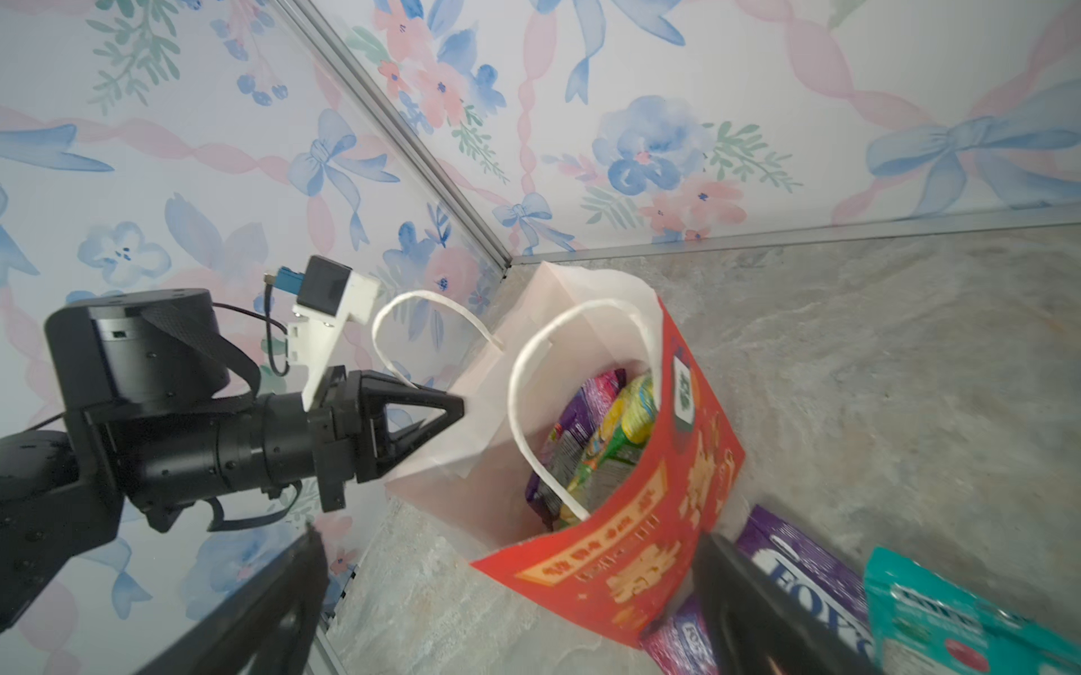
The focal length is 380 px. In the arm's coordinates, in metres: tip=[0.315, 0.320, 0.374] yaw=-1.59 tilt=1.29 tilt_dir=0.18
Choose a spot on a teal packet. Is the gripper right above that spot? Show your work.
Teal packet: pixel (940, 631)
Where the gripper would land: (750, 667)
Error right in the image: about 0.124 m
Error up in the image: about 0.009 m
Image right, in the arm's axes = (cos(yaw), sin(yaw)) = (cos(-1.59), sin(-1.59)) = (-0.019, -1.000)
Image up, in the arm's axes = (-sin(yaw), cos(yaw)) = (1.000, -0.019)
Move = error right * image right + error up * image up = 0.124 * (-0.019, -1.000) + 0.009 * (1.000, -0.019) = (0.007, -0.124) m
New position = tip + move = (0.315, 0.320) + (0.007, -0.124) = (0.322, 0.196) m
Length of the move = sqrt(0.007^2 + (-0.124)^2) = 0.124 m
Lined up (within 0.02 m)? 0.124 >= 0.02, so no
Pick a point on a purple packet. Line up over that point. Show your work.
Purple packet: pixel (782, 552)
Where the gripper would land: (750, 667)
Error right in the image: about 0.057 m
Error up in the image: about 0.068 m
Image right, in the arm's axes = (cos(yaw), sin(yaw)) = (cos(-1.59), sin(-1.59)) = (-0.019, -1.000)
Image up, in the arm's axes = (-sin(yaw), cos(yaw)) = (1.000, -0.019)
Move = error right * image right + error up * image up = 0.057 * (-0.019, -1.000) + 0.068 * (1.000, -0.019) = (0.067, -0.058) m
New position = tip + move = (0.315, 0.320) + (0.067, -0.058) = (0.382, 0.262) m
Length of the move = sqrt(0.067^2 + (-0.058)^2) = 0.089 m
Already lined up (within 0.02 m)? 0.089 >= 0.02, so no
